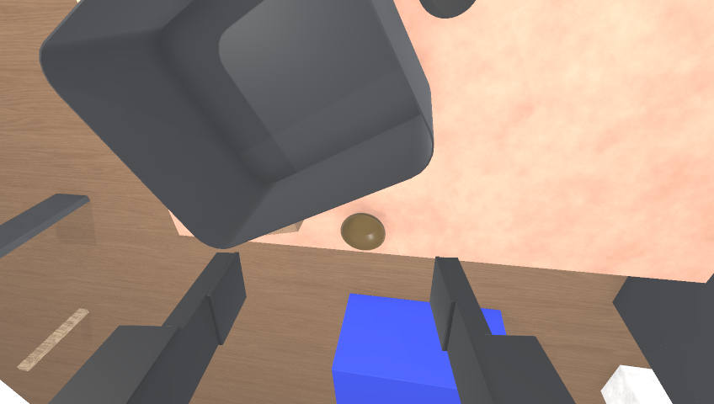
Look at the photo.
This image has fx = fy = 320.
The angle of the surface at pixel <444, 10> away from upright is 32°.
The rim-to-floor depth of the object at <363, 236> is 24 mm.
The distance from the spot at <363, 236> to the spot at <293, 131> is 255 mm.
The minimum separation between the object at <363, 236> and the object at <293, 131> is 116 mm.
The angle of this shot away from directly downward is 35°.
